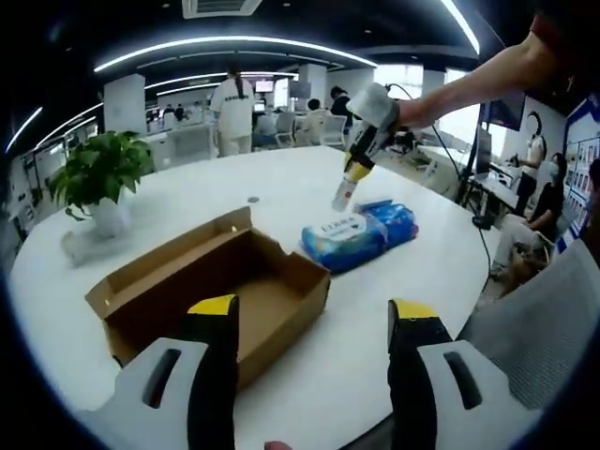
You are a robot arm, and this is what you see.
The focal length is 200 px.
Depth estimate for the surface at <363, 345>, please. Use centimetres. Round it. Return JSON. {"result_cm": 23}
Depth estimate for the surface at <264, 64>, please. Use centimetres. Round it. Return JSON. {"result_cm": 507}
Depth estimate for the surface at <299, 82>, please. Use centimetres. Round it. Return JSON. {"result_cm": 327}
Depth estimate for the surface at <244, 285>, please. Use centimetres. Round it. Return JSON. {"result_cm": 31}
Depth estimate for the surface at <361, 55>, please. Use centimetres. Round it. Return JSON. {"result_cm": 419}
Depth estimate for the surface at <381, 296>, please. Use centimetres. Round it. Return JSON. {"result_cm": 31}
